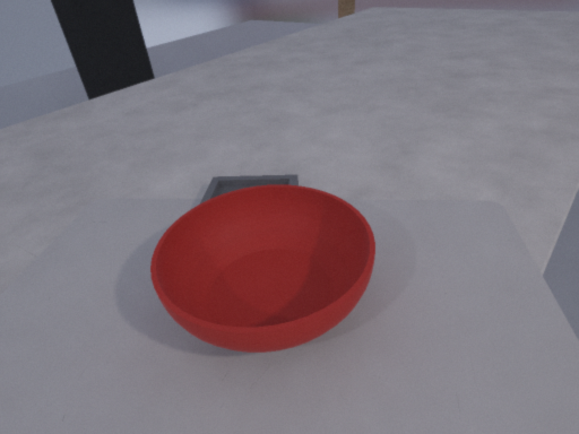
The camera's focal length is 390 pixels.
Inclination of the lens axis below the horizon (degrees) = 36
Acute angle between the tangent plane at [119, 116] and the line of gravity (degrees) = 90
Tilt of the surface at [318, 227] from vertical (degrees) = 36
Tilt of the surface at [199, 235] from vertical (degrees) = 23
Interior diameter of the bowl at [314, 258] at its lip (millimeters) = 144
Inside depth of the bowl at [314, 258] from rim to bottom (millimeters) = 46
